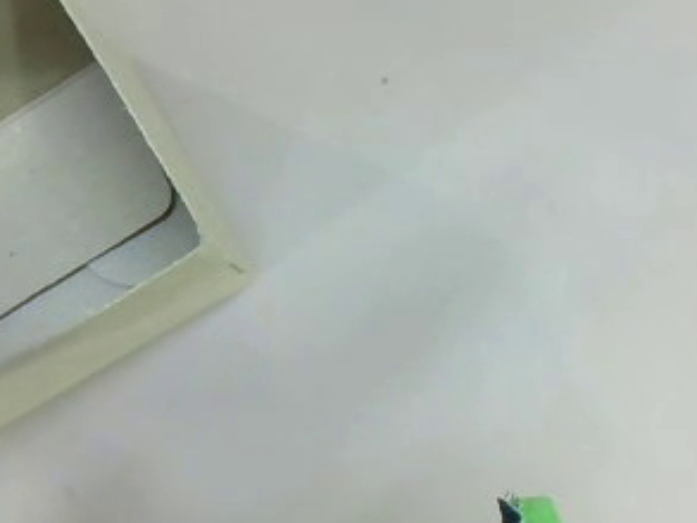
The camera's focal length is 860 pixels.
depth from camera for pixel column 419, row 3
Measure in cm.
25.3

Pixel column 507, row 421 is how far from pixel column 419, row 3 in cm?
12.5

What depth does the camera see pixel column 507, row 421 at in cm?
23.7

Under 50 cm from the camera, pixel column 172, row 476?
Yes

